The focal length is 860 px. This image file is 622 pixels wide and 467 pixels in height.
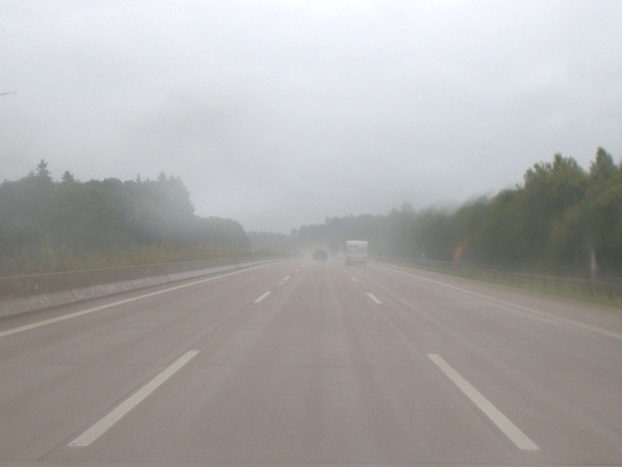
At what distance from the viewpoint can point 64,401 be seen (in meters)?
8.36

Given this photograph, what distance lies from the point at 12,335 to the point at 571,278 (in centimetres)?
1942

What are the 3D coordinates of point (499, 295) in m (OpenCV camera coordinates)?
(6.09, 1.92, 27.41)

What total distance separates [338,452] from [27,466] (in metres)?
2.18

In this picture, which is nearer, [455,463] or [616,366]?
[455,463]

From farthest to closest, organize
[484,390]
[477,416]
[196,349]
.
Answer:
[196,349] > [484,390] > [477,416]

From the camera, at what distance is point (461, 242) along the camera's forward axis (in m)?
63.1

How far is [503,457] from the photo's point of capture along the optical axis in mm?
6292

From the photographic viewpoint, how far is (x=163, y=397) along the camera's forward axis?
885cm

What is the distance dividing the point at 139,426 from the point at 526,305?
1727cm

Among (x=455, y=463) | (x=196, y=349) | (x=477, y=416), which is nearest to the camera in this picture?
(x=455, y=463)

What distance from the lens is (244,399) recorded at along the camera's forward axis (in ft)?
28.0

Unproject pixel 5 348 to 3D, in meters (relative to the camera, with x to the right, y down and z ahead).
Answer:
(-4.51, 1.61, 12.86)

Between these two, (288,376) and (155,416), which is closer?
(155,416)

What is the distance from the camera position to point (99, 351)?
12616 millimetres

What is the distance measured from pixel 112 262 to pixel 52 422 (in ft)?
75.3

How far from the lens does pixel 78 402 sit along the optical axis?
27.3 feet

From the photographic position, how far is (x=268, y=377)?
10160 mm

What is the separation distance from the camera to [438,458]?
6214mm

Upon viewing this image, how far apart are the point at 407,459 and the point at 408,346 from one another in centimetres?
722

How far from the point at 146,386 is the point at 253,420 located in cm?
216

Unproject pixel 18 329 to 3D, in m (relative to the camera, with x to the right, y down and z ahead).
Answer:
(-5.31, 1.65, 15.78)
